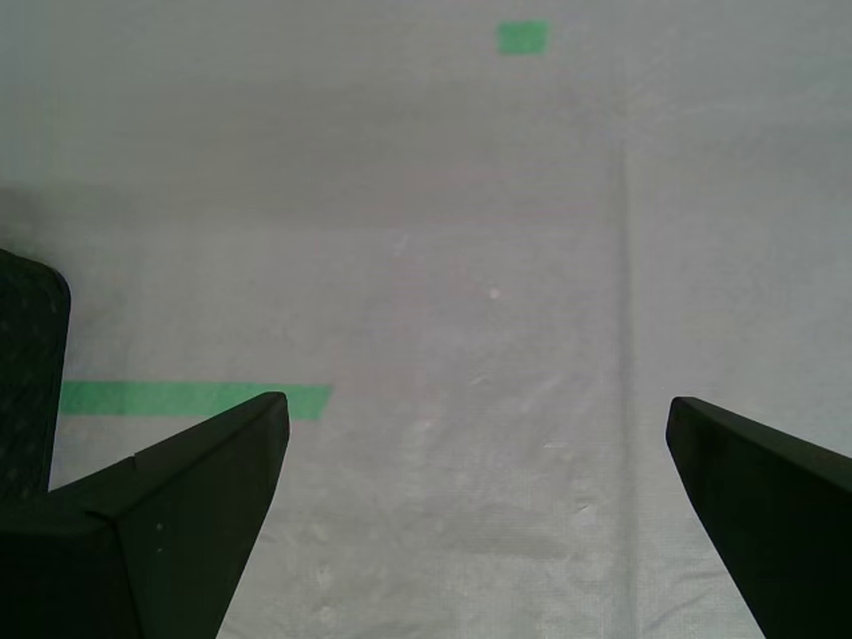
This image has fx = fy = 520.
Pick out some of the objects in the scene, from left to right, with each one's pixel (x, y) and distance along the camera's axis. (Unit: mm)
1. black textured object: [35, 300]; 267 mm
2. green tape strip: [306, 402]; 282 mm
3. green tape strip: [514, 37]; 298 mm

